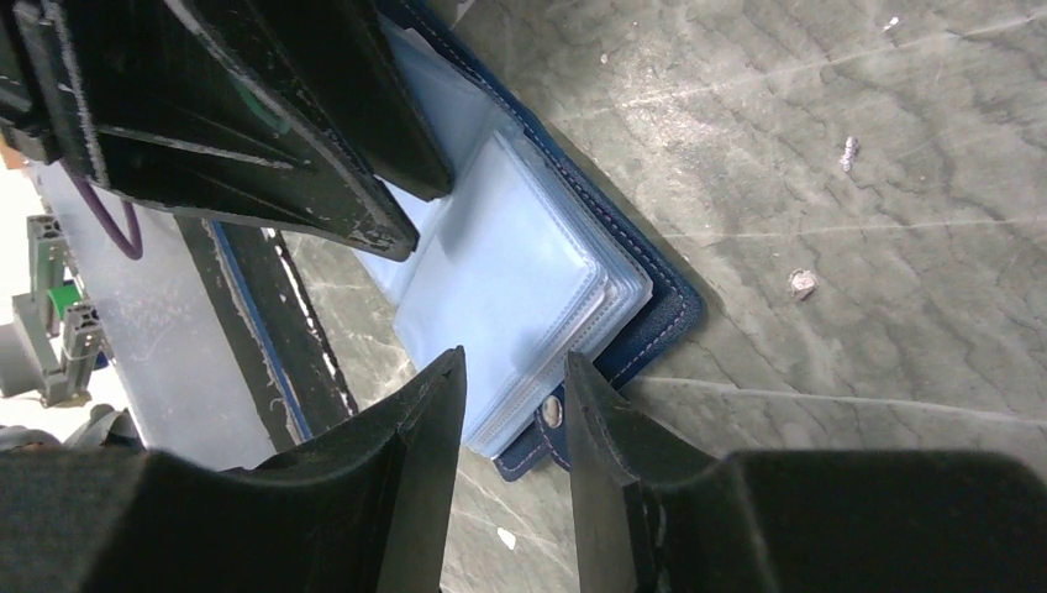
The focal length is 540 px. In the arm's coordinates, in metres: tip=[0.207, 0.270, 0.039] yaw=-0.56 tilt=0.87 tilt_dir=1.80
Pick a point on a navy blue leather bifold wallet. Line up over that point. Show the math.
Navy blue leather bifold wallet: at (671, 305)
Spot straight below the gripper: (539, 348)
Offset right in the picture ≈ 0.034 m
Offset up in the picture ≈ 0.017 m
Picture right, in the arm's axes = (cos(yaw), sin(yaw)) = (cos(-0.56), sin(-0.56)) = (0.847, -0.531)
Picture up, in the arm's axes = (-sin(yaw), cos(yaw)) = (0.531, 0.847)
Move = offset right * picture right + offset up * picture up = 0.034 * (0.847, -0.531) + 0.017 * (0.531, 0.847) = (0.038, -0.004) m
New position = tip + move = (0.207, 0.270) + (0.038, -0.004) = (0.245, 0.266) m
Length of the move = sqrt(0.038^2 + (-0.004)^2) = 0.038 m
Lined up to begin with (within 0.02 m)? 0.038 >= 0.02, so no
